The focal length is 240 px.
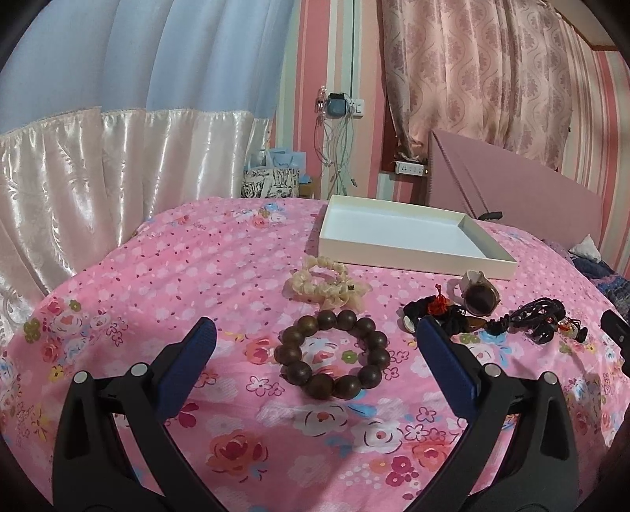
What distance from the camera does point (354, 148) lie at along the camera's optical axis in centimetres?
111.9

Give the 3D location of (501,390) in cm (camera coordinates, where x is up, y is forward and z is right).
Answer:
(-4.2, 4.8, 5.7)

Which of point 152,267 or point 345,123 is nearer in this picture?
point 152,267

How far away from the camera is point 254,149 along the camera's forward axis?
1131 mm

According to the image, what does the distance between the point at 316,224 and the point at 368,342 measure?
292mm

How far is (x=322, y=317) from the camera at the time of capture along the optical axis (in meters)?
0.221

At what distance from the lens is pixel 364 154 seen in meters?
1.127

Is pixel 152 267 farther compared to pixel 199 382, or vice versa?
pixel 152 267

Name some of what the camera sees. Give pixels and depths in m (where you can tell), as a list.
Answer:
- red knot (438, 304): 0.225 m
- cream bead bracelet (325, 281)
- empty white shallow box (414, 257): 0.306 m
- brown wooden bead bracelet (333, 354)
- pale strap (478, 293): 0.238 m

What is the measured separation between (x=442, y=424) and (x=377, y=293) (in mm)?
171

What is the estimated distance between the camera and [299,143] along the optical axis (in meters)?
1.135

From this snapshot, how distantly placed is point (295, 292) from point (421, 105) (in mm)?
1176

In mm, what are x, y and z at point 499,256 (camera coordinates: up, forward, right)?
(-9, 345, 332)

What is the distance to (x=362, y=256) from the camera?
1.035 ft

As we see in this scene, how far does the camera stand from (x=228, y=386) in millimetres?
154

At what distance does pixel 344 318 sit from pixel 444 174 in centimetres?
108.9

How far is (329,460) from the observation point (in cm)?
10.8

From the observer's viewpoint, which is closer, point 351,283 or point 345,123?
point 351,283
